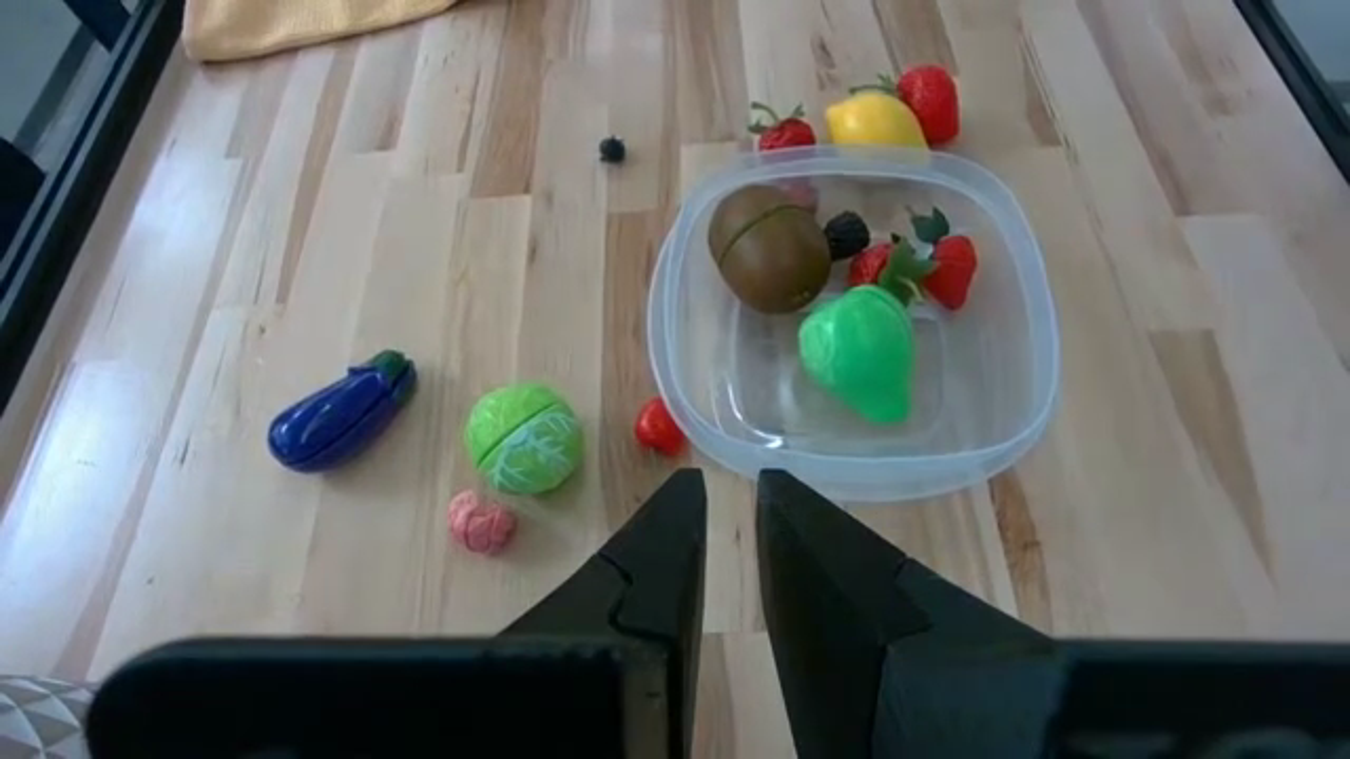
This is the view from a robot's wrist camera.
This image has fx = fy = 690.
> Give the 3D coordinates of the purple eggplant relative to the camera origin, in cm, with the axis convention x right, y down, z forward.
(-15.8, 1.3, 31.4)
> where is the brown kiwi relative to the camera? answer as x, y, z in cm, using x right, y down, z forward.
(4.2, -6.4, 32.4)
